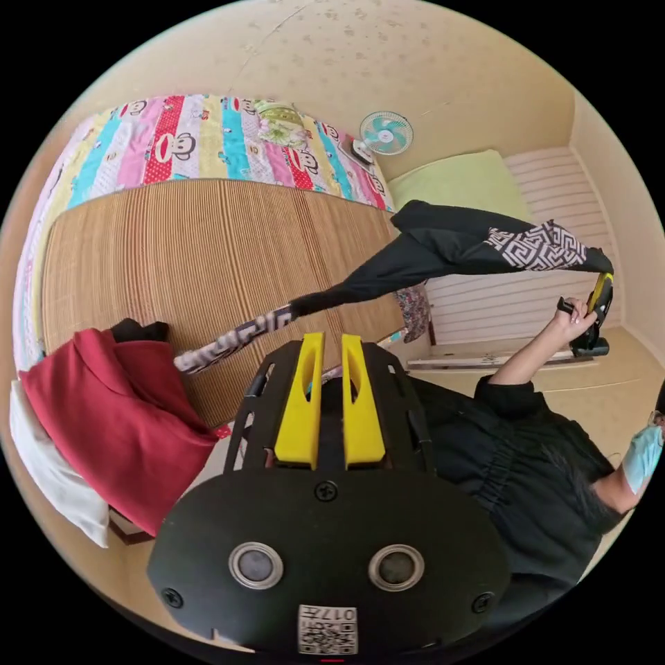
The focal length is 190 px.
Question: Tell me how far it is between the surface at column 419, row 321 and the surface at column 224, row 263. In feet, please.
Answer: 3.7

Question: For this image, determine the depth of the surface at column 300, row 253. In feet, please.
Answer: 2.3

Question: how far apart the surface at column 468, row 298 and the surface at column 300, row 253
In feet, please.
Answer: 7.6

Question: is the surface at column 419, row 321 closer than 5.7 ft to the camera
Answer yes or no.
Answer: Yes

